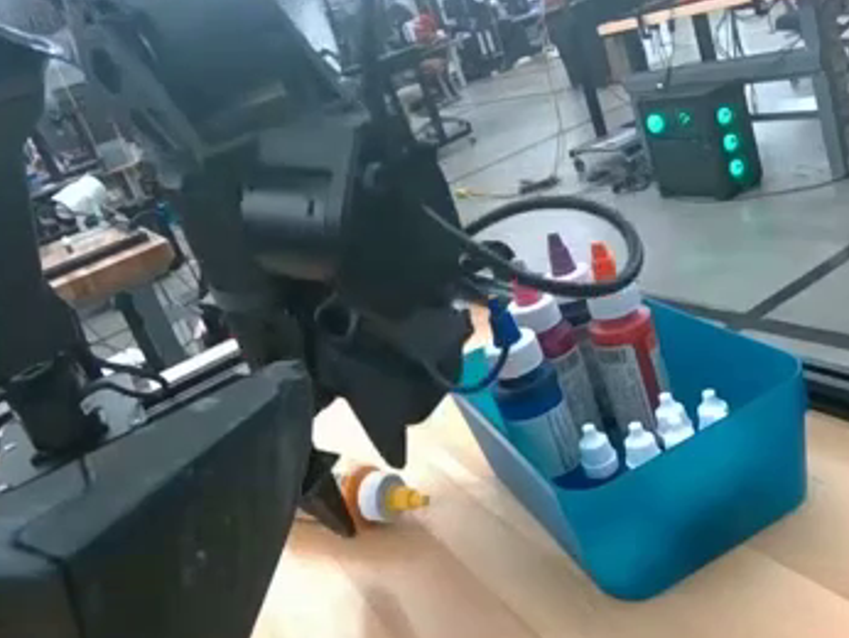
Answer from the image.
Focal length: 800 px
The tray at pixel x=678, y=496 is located 9.4 inches from the end effector's fingertips.
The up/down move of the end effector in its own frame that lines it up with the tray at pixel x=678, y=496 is 5.5 inches down.
